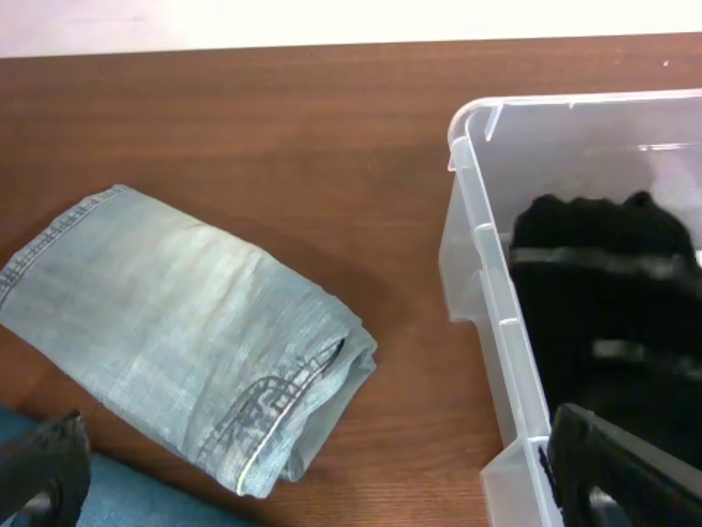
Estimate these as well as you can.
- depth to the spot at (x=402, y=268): 0.385 m
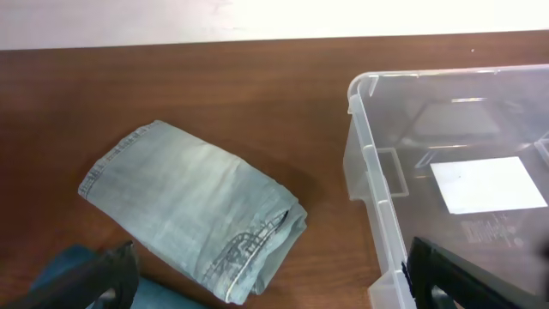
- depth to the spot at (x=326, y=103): 0.447 m
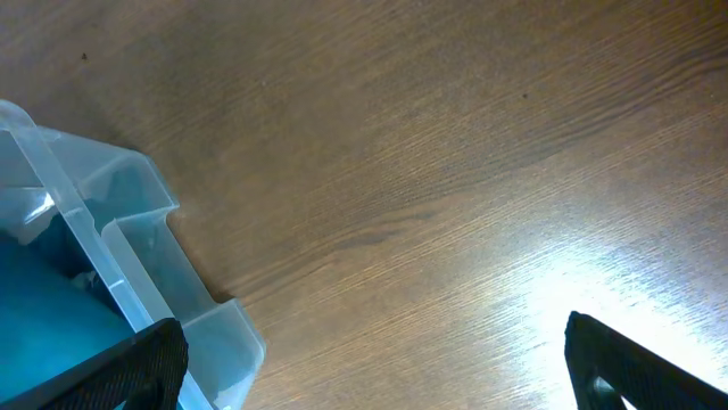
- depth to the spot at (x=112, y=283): 0.229 m
